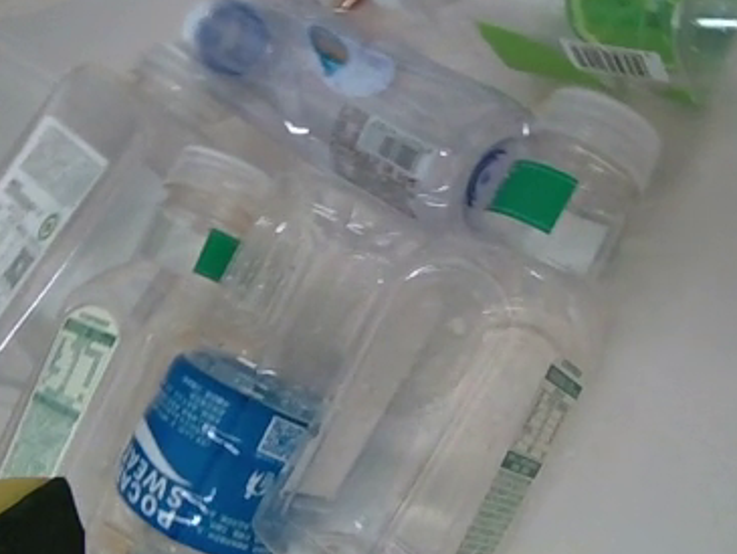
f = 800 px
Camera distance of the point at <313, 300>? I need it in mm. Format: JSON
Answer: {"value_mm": 260}
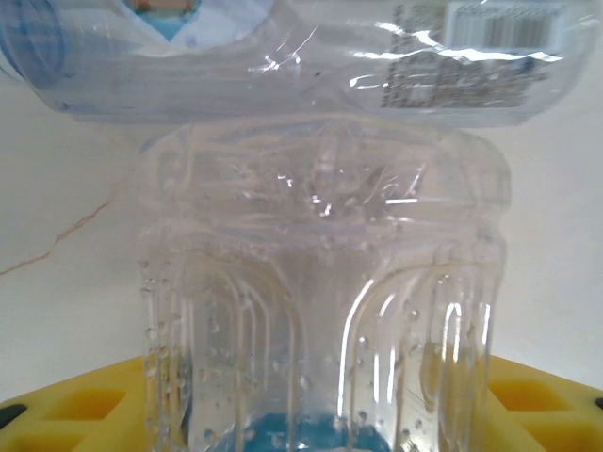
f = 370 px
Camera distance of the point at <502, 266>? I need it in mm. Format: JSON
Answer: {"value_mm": 145}
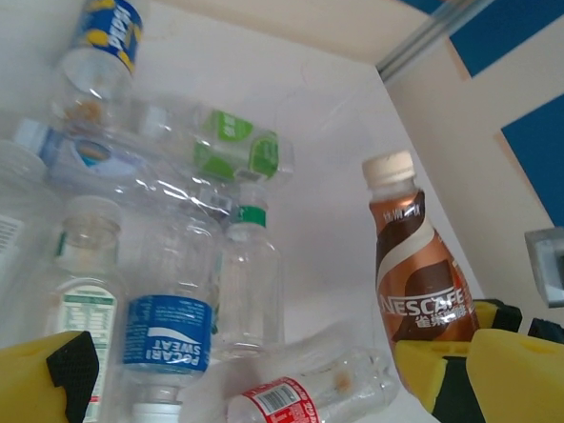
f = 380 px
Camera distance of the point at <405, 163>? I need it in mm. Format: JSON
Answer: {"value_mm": 234}
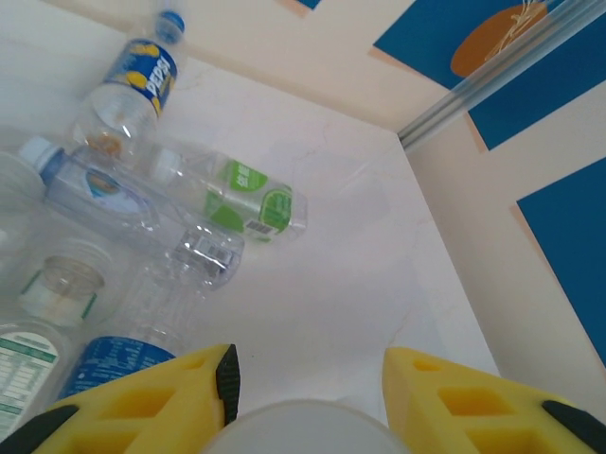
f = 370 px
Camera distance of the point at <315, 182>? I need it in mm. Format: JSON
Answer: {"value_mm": 532}
